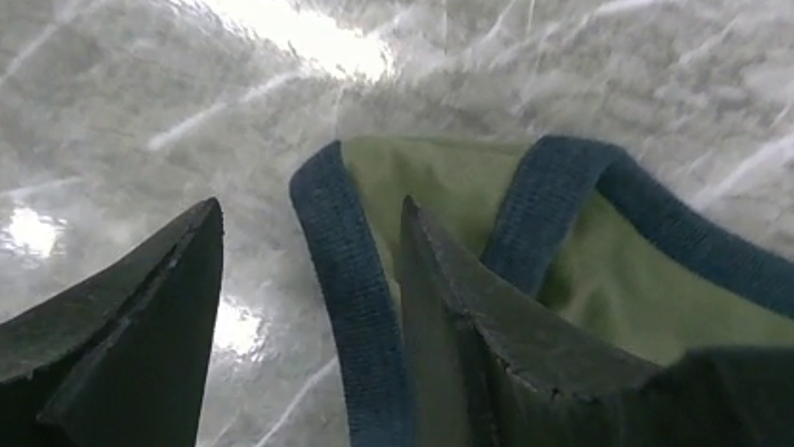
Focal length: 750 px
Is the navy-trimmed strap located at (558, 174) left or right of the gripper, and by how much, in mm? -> It's 58 millimeters right.
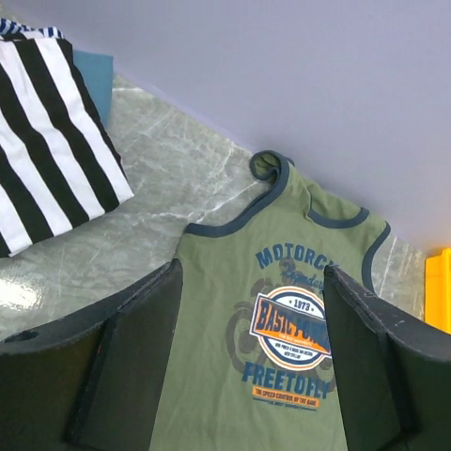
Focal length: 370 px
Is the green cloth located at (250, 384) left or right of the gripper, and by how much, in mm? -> It's 18 millimeters left.
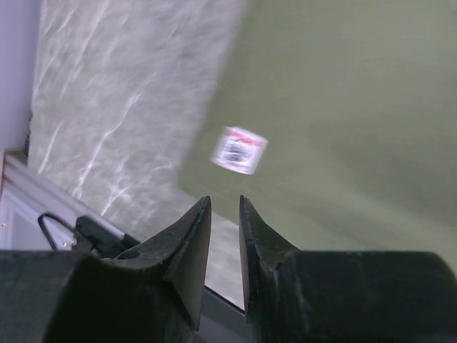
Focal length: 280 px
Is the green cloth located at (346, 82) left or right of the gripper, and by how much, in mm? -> It's 101 millimeters right.
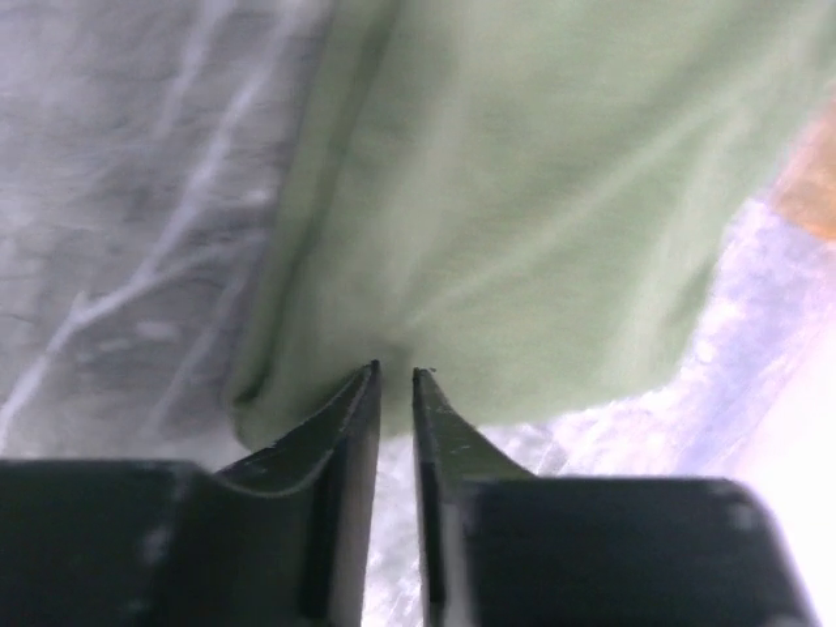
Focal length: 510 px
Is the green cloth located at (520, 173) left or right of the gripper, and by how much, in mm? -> It's 37 millimeters right.
